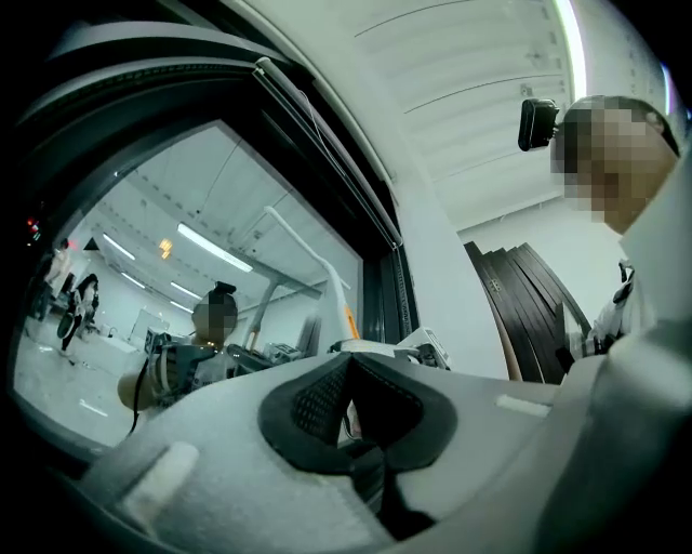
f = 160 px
**What's the depth to the spot at pixel (403, 353)?**
15.1 centimeters.

**What is the depth value of the spot at pixel (406, 353)?**
15.2 centimeters.

**Give the depth of the spot at pixel (208, 232) relative to the camera.**
184.0 centimeters.

**Depth estimate for the spot at pixel (451, 335), please.**
44.1 centimeters.

